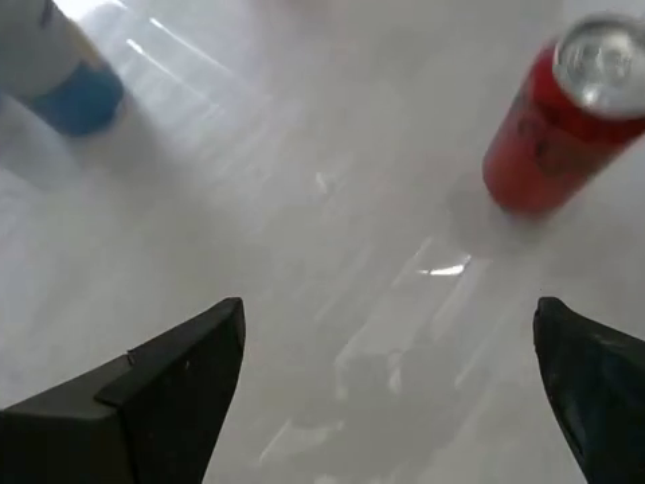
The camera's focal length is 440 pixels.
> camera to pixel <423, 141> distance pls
320 millimetres.
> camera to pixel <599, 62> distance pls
185 millimetres.
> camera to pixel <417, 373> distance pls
273 millimetres.
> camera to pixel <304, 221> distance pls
311 millimetres.
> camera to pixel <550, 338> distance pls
94 millimetres.
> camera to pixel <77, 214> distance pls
330 millimetres.
